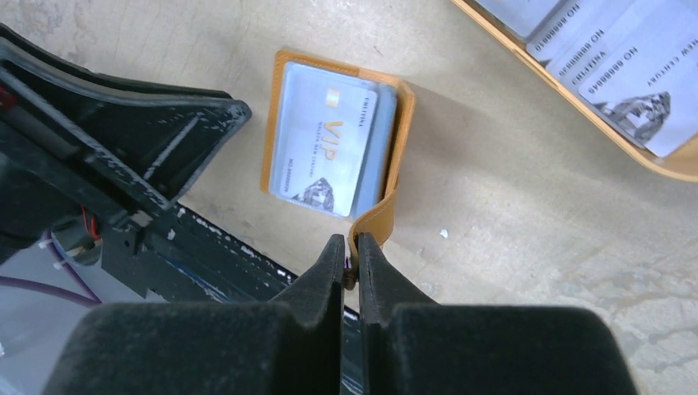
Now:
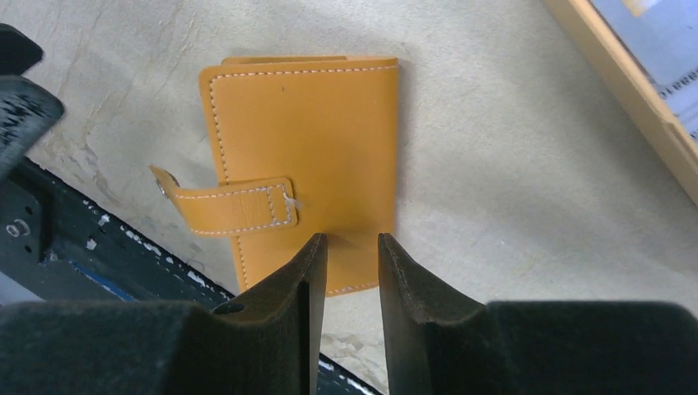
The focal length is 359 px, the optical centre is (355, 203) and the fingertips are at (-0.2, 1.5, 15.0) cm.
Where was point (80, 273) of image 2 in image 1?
[162, 260]
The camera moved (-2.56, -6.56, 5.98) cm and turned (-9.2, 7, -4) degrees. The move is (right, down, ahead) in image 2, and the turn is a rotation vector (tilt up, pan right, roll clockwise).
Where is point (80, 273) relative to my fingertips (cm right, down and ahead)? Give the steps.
Same point in image 1: (162, 260)
Lens distortion: small
With the camera's turn undone = (162, 260) rotated by (9.2, -7, 4) degrees = (102, 188)
Shift in y = 188 - 273 = -85 px
Pixels from centre = 188 - 203 = -15 px
Depth = (focal length × move down - pixels from centre × move ahead) / shift = (359 × (-6.56) - (-15) × 5.98) / (-85) = (-2355.04 - (-89.7)) / (-85) = -2265.34 / (-85) = 26.7 cm
Right of the camera ≈ -20.8 cm
Down from the camera ≈ 5.3 cm
Offset = (right, down, depth) - fingertips = (-20.8, 5.3, 26.7) - (-0.2, 1.5, 15.0) = (-20.6, 3.8, 11.7) cm
Between the fingers? no
